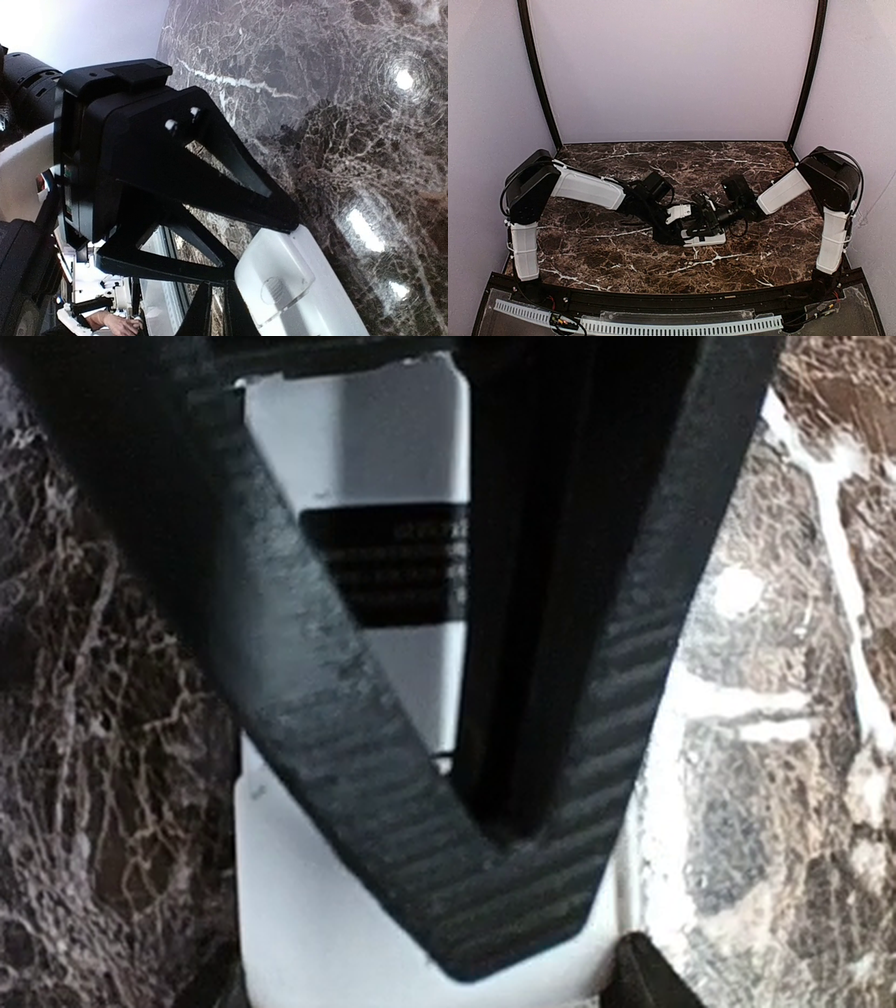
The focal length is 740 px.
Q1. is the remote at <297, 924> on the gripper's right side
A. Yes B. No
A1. B.

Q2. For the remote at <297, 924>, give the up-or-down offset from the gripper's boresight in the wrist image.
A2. Up: 0.013 m.

